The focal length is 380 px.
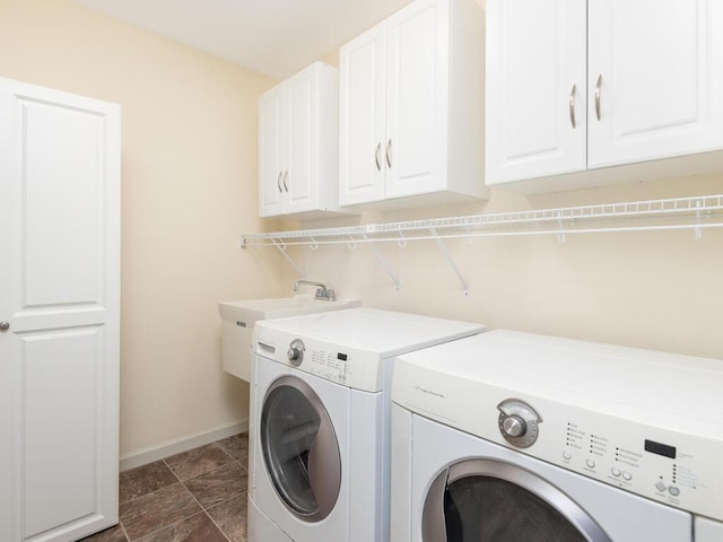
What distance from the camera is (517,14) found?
1.25 meters

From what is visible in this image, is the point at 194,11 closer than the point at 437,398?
No

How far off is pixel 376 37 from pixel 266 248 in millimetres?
1644

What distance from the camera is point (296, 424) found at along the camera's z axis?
4.65 feet

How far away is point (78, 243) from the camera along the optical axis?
1649mm

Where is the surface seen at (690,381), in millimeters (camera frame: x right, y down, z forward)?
(794, 266, 911)

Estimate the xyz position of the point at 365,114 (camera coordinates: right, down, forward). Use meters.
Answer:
(0.02, -0.74, 1.80)

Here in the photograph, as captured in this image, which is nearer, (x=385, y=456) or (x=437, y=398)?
(x=437, y=398)

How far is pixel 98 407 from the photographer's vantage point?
1713 millimetres

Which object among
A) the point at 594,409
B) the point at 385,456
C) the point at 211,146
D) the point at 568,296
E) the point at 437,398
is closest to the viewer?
the point at 594,409

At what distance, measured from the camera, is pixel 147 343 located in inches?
90.1

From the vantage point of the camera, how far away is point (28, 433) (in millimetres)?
1549

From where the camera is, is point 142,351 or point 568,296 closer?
point 568,296

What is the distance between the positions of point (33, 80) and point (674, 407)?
2.78 m

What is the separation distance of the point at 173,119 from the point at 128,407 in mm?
1765

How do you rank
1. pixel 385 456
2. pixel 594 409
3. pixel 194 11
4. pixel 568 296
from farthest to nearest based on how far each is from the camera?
1. pixel 194 11
2. pixel 568 296
3. pixel 385 456
4. pixel 594 409

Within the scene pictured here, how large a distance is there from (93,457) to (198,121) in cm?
198

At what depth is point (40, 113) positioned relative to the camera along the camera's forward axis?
1556 mm

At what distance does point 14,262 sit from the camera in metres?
1.51

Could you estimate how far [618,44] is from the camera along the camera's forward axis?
105cm

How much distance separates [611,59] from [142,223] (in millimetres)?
2355

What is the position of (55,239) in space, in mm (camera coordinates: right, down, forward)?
(-1292, -131, 1598)

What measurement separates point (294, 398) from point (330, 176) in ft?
4.00
